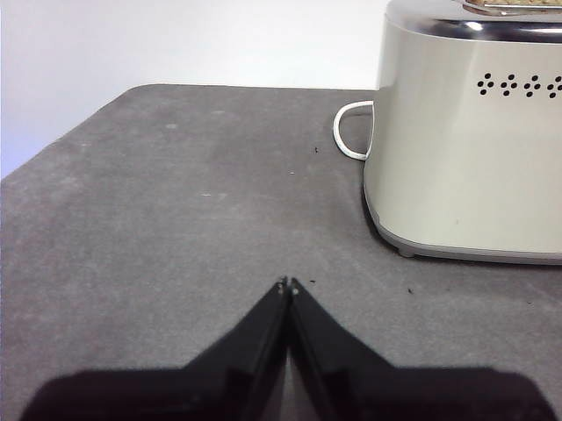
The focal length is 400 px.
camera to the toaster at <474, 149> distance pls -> ~26.0 centimetres
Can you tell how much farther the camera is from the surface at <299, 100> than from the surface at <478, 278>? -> ~37.2 centimetres
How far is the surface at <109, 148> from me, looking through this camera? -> ~51.1 centimetres
